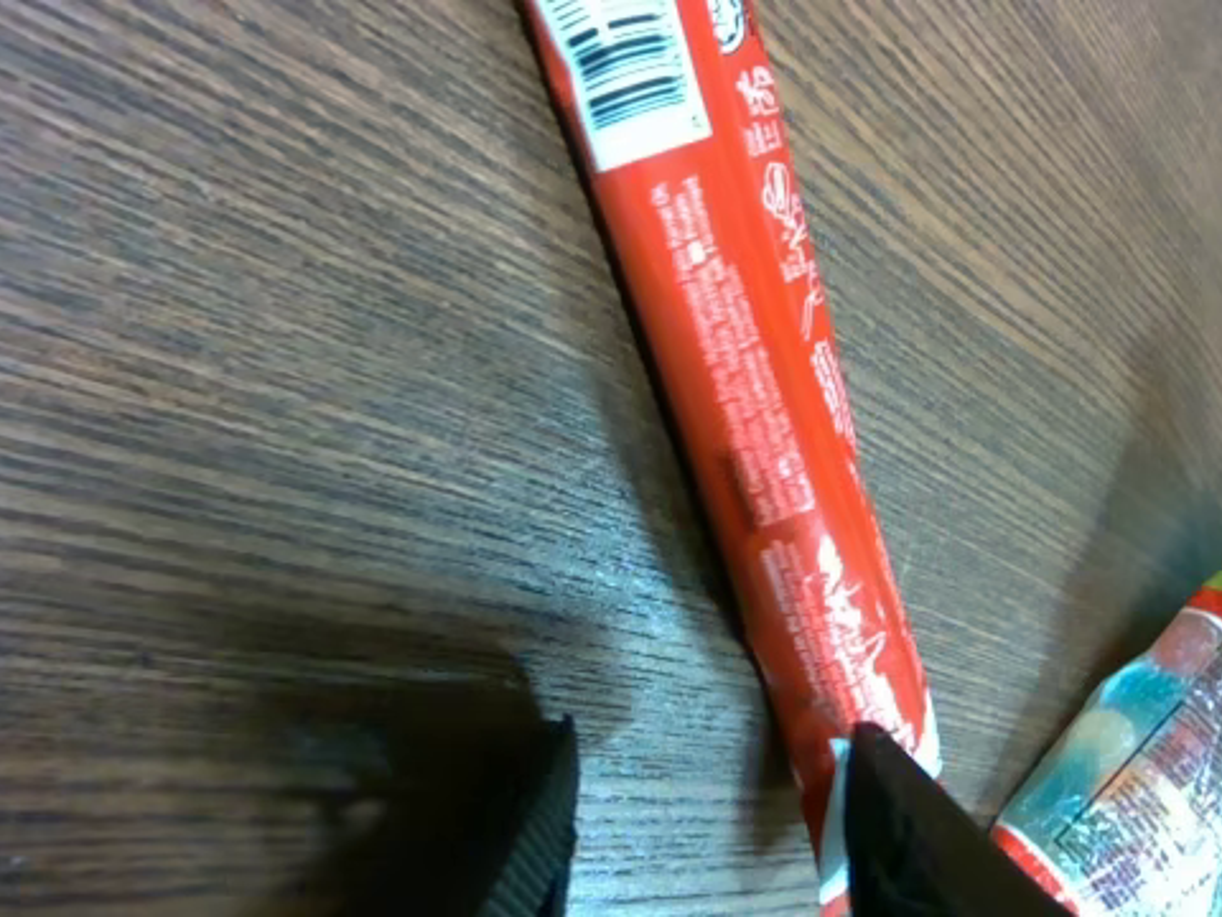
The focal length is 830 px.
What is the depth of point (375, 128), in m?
0.077
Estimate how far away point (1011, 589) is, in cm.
16.4
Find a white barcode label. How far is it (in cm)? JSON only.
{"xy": [619, 36], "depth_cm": 8.1}
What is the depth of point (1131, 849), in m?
0.164
